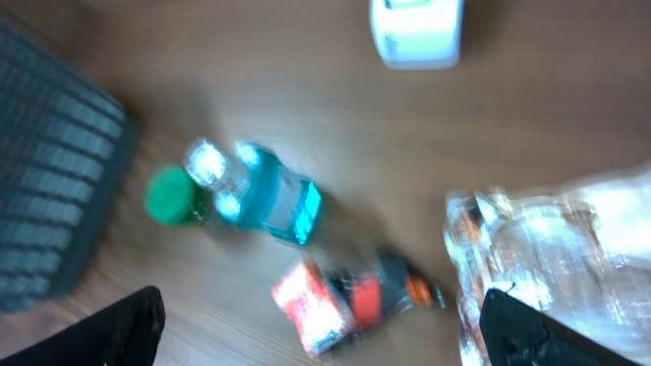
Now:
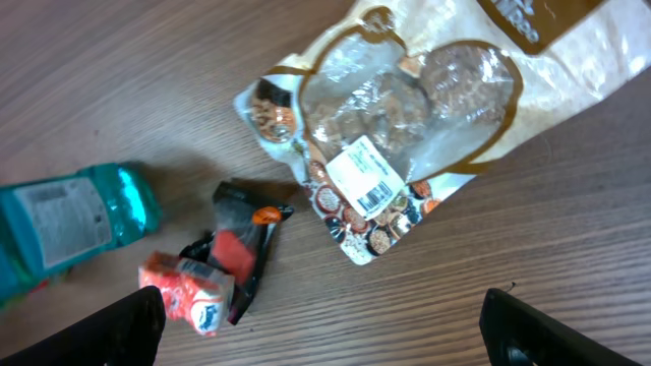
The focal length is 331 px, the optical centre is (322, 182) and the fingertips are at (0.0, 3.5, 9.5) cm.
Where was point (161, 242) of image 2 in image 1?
[303, 255]
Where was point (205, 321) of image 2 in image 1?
[320, 342]
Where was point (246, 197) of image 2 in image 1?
[406, 266]
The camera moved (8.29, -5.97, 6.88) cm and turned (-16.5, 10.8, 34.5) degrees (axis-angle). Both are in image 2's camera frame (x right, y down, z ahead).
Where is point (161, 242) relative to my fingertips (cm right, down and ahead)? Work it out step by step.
In image 1: (303, 255)
Lens distortion: small
With the camera's turn undone = (303, 255) rotated by (16.5, -10.8, -34.5) degrees = (261, 181)
Parallax in x = 261 - 161 = 100 px
Pixels from centre = 261 - 322 = -61 px
Depth = (focal length × move right - pixels from centre × move ahead) / parallax = (331 × 8.29 - (-61) × 6.88) / 100 = (2743.99 - (-419.68)) / 100 = 3163.67 / 100 = 31.6 cm
Right of the camera = (x - centre x) × depth / focal length = (161 - 322) × 31.6 / 331 = -15.4 cm
Down from the camera = (y - centre y) × depth / focal length = (242 - 182) × 31.6 / 331 = 5.7 cm
From the fingertips = (right, down, depth) - fingertips = (-15.4, 5.7, 31.6) - (0.0, 3.5, 9.5) = (-15.4, 2.2, 22.1) cm
If I closed now, would that point be between the fingertips? no
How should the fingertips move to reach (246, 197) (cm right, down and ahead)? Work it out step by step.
In image 1: (406, 266)
Lens distortion: small
With the camera's turn undone = (406, 266) rotated by (16.5, -10.8, -34.5) degrees = (348, 132)
Parallax in x = 348 - 246 = 102 px
Pixels from centre = 348 - 322 = 26 px
Depth = (focal length × move right - pixels from centre × move ahead) / parallax = (331 × 8.29 - 26 × 6.88) / 102 = (2743.99 - 178.88) / 102 = 2565.11 / 102 = 25.1 cm
Right of the camera = (x - centre x) × depth / focal length = (246 - 322) × 25.1 / 331 = -5.8 cm
Down from the camera = (y - centre y) × depth / focal length = (197 - 182) × 25.1 / 331 = 1.1 cm
From the fingertips = (right, down, depth) - fingertips = (-5.8, 1.1, 25.1) - (0.0, 3.5, 9.5) = (-5.8, -2.4, 15.6) cm
If I closed now, would that point be between the fingertips? no
